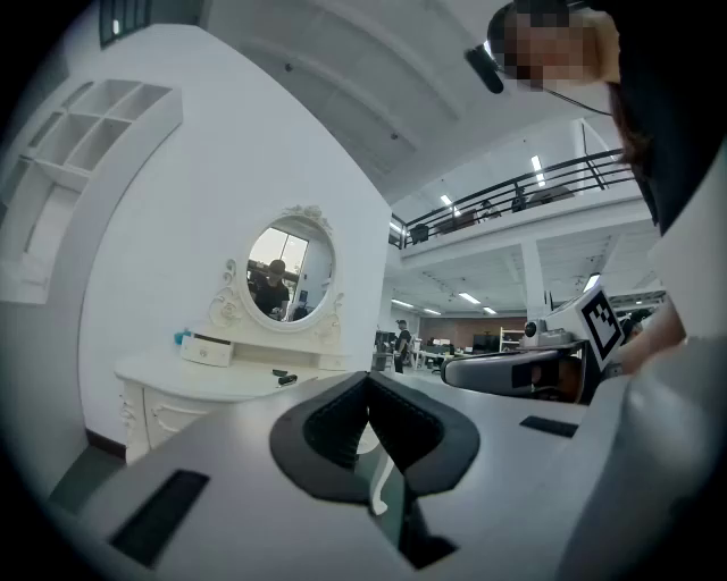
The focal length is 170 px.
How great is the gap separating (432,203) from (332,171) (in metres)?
4.278

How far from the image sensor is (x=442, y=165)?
338.3cm

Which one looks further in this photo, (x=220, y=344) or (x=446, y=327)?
(x=446, y=327)

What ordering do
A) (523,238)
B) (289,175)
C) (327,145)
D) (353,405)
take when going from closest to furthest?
(353,405) → (289,175) → (327,145) → (523,238)

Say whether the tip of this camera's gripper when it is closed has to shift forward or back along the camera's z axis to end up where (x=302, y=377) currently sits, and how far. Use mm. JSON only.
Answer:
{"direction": "forward", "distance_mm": 480}

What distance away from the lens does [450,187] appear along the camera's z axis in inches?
149.45

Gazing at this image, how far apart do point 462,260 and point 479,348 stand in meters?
3.518

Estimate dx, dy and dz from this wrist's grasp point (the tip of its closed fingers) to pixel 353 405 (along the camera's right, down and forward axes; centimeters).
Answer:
(-1.5, 1.3, -2.4)

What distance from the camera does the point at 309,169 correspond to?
951 millimetres

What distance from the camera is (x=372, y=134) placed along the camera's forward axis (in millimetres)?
3452

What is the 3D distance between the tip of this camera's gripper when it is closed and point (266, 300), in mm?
832

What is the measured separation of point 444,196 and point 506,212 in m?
2.108

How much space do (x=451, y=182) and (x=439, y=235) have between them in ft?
5.604

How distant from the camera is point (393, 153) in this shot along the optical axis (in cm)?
388.3

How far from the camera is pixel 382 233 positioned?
131.8cm

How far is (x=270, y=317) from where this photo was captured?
2.515ft

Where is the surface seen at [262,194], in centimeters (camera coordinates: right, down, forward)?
(-54.7, -50.5, 77.1)

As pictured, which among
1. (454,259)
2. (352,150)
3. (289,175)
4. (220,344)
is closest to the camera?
(220,344)

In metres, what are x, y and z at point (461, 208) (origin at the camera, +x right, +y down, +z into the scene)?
(1.927, -1.618, 2.993)

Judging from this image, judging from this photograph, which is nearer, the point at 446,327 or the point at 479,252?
the point at 479,252

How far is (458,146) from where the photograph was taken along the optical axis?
2987 mm

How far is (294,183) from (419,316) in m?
5.096

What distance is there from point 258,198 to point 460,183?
4.557 metres

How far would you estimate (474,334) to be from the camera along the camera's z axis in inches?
194.38

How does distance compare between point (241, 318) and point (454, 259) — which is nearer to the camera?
point (241, 318)

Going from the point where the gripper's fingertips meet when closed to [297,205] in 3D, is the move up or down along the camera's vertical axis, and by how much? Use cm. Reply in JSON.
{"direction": "up", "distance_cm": 51.0}

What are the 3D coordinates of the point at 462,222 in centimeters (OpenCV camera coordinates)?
(177.7, -120.4, 277.9)
